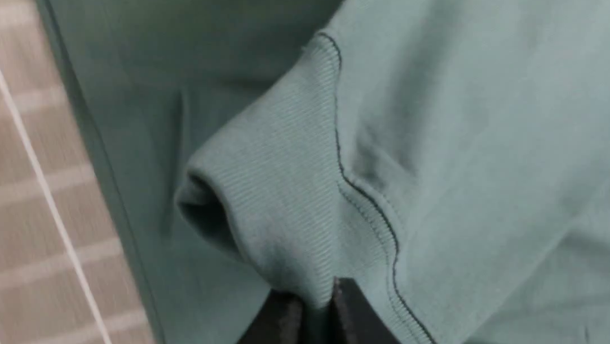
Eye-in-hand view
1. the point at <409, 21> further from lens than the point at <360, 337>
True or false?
True.
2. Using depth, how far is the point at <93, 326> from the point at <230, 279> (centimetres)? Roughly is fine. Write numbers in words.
Seven centimetres.
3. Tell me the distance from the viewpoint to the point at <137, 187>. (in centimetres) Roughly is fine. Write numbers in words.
Twenty-four centimetres.
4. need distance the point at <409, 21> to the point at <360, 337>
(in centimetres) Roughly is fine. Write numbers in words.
Fourteen centimetres.
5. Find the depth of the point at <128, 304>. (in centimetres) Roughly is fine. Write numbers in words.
Twenty-four centimetres.
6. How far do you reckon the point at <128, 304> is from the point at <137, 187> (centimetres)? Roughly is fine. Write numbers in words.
Six centimetres.
